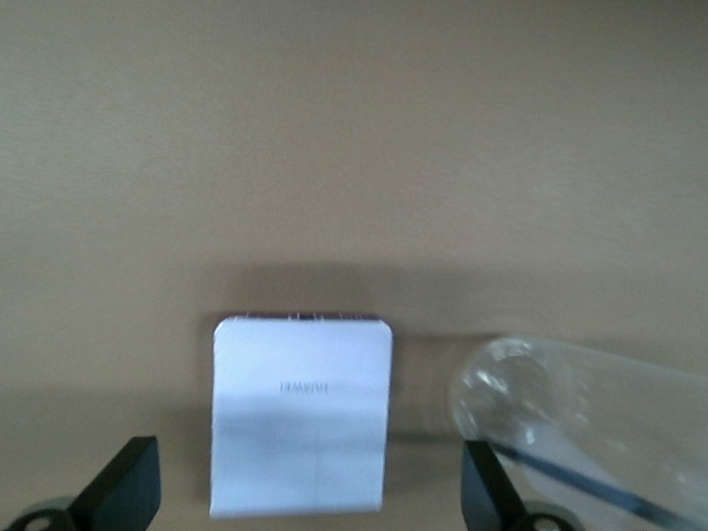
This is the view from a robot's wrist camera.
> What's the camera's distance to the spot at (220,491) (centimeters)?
21.4 cm.
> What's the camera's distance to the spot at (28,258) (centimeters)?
20.8 cm.
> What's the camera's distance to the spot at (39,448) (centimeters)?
21.6 cm.
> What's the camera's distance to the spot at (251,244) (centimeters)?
22.7 cm.
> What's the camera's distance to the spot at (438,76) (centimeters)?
23.7 cm.
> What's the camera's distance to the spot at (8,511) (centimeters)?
21.6 cm.
